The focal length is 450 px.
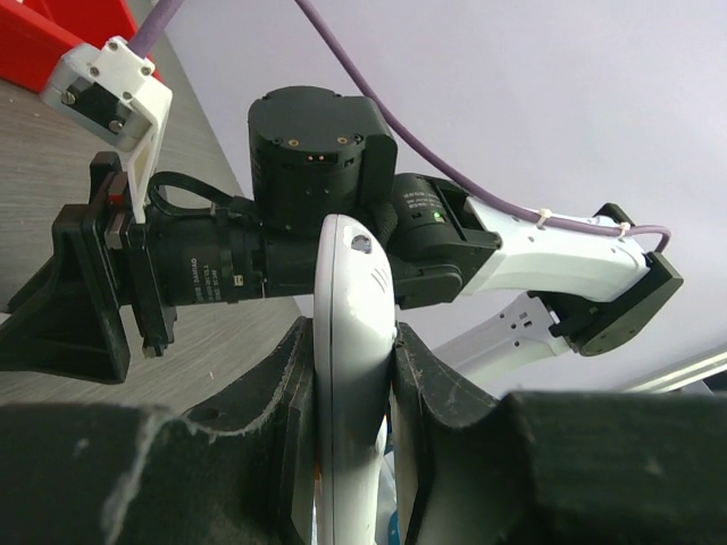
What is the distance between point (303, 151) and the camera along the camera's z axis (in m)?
0.19

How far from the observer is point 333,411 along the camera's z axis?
0.345 feet

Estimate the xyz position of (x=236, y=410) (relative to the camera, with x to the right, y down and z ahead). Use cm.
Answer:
(-2.2, 2.3, 7.6)

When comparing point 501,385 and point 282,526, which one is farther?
point 501,385

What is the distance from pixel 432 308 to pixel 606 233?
0.47 m

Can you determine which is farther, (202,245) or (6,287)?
(6,287)

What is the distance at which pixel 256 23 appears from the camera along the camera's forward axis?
787 millimetres

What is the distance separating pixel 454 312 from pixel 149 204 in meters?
0.66

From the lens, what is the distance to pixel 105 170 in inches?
9.56

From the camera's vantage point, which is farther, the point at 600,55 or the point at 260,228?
the point at 600,55

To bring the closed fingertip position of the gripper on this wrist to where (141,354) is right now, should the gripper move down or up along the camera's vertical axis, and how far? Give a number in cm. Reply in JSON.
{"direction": "down", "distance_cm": 4.8}

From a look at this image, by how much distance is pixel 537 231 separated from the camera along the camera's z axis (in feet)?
1.05

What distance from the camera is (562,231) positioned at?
33.7 centimetres

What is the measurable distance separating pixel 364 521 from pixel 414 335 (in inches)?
2.40

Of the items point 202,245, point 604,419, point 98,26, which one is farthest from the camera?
point 98,26

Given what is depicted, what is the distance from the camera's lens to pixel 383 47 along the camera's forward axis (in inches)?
30.20

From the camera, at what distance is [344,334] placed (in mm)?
101

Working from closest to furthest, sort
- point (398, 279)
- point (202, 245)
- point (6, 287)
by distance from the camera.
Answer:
point (202, 245)
point (398, 279)
point (6, 287)

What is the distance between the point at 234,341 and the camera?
1.732 feet

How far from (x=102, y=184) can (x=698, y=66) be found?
89.1 cm

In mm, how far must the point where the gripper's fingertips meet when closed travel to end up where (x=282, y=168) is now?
90

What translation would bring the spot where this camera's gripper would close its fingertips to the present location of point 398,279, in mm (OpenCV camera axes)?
(22, -15, 106)

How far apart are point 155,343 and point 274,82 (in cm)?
66.9

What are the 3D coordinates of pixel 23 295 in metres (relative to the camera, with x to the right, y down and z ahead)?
(-0.203, 0.012, 0.262)

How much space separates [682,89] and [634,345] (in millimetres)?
439

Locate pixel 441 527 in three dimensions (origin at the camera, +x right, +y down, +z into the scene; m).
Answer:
(0.011, 0.038, 0.066)

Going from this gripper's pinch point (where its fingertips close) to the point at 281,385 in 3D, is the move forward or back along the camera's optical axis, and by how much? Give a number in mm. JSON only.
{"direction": "back", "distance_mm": 59}
